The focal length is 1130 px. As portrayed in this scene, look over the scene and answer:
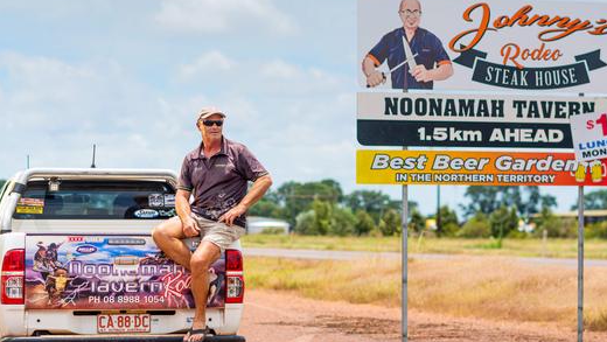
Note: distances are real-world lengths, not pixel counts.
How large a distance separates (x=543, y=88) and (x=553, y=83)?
156 millimetres

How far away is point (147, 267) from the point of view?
8.31 meters

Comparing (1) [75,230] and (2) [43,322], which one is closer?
(2) [43,322]

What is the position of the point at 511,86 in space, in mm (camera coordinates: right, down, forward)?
(2769, -1117, 15001)

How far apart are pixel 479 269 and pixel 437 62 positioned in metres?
12.7

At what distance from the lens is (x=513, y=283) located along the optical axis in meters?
23.9

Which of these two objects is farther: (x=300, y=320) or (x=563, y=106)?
(x=300, y=320)

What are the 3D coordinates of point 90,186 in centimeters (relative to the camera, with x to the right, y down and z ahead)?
(-188, 13, 994)

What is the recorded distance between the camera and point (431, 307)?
76.4 ft

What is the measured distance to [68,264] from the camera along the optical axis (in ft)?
26.5

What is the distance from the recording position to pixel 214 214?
8891 mm

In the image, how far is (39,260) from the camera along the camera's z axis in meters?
8.01

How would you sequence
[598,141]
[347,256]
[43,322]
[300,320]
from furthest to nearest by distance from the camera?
[347,256] > [300,320] > [598,141] > [43,322]

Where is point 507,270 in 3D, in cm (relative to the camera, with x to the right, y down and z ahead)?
(465, 226, 2577)

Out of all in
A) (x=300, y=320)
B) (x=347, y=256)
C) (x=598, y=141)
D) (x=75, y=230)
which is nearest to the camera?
(x=75, y=230)

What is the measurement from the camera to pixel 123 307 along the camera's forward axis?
8260 mm

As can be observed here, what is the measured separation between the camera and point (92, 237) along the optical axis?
321 inches

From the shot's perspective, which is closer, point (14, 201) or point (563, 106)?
point (14, 201)

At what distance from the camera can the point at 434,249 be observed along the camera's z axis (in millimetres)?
49779

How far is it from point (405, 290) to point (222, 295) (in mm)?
6053

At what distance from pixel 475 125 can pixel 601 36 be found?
2.25m

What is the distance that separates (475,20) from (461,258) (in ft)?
76.9

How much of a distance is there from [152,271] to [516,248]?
5062cm
